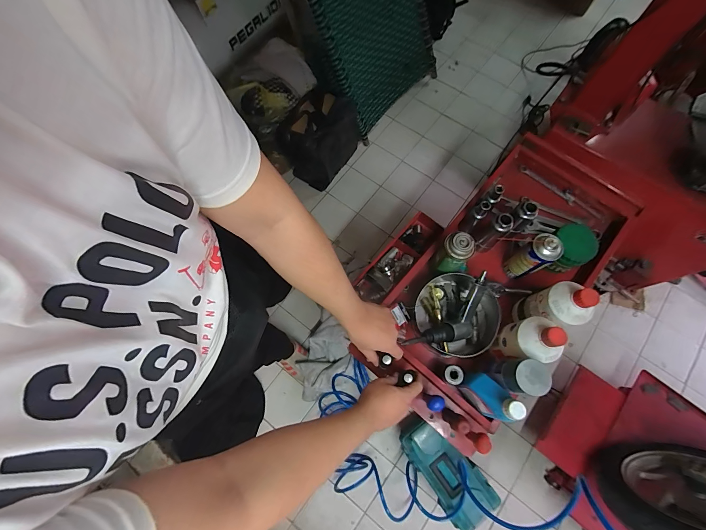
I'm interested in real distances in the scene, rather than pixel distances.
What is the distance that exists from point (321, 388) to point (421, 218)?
83.8cm

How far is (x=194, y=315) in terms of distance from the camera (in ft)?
1.116

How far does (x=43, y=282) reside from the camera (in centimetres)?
18.4

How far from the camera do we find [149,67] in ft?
0.644

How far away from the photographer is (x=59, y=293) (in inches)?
7.74

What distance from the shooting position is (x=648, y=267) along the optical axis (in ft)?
4.198

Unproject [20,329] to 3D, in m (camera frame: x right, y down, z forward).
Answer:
(-0.184, 0.035, 0.174)

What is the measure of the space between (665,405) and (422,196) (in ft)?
4.324

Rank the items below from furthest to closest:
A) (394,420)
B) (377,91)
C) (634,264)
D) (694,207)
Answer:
(377,91) > (634,264) > (694,207) > (394,420)

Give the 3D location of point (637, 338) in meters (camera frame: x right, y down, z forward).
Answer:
(1.365, 0.350, 1.501)

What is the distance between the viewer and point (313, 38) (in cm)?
137.7

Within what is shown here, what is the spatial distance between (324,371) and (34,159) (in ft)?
3.963

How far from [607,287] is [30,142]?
1859mm

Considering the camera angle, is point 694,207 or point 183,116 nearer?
point 183,116

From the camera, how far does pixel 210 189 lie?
0.943 ft

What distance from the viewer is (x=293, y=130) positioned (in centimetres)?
142.2

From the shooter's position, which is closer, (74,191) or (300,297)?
(74,191)

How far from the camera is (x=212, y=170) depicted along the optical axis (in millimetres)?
279

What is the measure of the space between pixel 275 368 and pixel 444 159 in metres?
1.422

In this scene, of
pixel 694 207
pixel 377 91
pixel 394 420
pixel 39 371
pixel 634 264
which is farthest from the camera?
pixel 377 91

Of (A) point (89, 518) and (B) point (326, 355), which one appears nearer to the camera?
(A) point (89, 518)

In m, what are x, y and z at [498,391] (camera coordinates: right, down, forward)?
(0.279, 0.244, 0.602)

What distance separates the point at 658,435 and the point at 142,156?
176.2 centimetres
